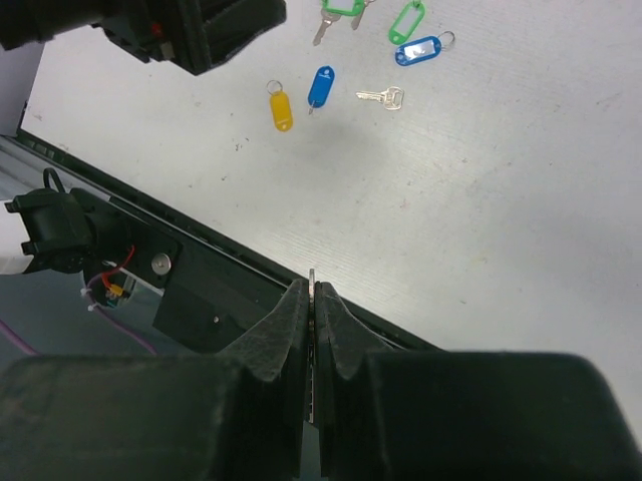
Roughly how far is point (153, 134) from point (501, 283) in the actual scene (centimetres)? Digits only. 46.7
How much distance separates the camera from point (270, 297) (centimetres)? Digits only. 48.5
Judging by depth only, is point (153, 134) nearer to the viewer than point (501, 283)? True or false? false
Quick one: point (66, 131) nearer the lens than point (538, 300)? True or false? false
the depth at point (224, 107) (centimetres)? Digits only. 49.6
